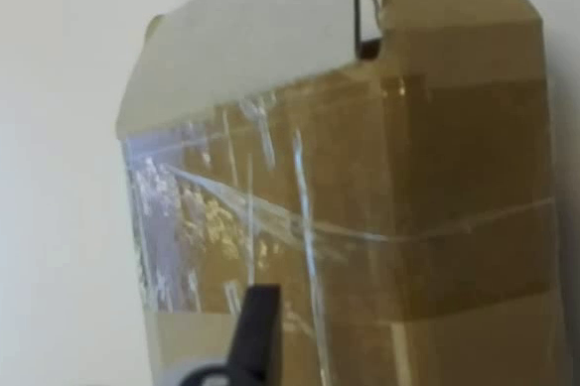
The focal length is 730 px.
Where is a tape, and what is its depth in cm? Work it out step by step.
Position in the image: (294, 168)
Endpoints: (327, 74), (361, 323)
Apparent size = sqrt((361 - 327)**2 + (323 - 74)**2) = 251 px
Real size ~ 5.9 cm
Depth = focal length * real size / apparent size = 730 * 5.9 / 251 = 17.2 cm
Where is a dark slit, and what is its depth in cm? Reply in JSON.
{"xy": [370, 49], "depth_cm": 17.1}
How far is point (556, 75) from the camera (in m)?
0.20
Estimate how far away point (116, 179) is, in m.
0.33
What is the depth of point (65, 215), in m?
0.35
